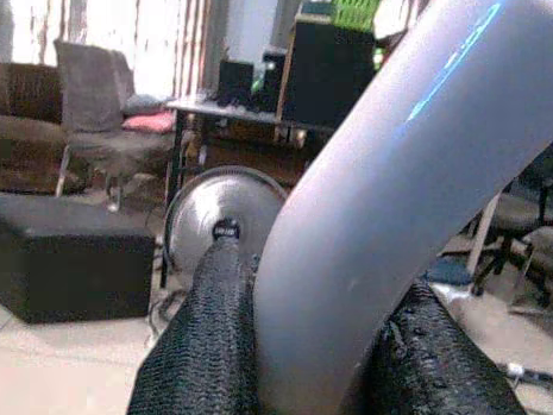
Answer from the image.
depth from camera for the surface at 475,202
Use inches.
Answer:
roughly 2.6 inches
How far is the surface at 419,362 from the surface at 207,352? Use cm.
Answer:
roughly 2.8 centimetres
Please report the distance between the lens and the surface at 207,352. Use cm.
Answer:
roughly 5.9 centimetres
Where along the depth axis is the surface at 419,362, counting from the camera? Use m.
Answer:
roughly 0.063 metres
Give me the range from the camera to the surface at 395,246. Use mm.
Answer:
roughly 64 millimetres
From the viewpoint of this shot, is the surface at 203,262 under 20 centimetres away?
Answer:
yes
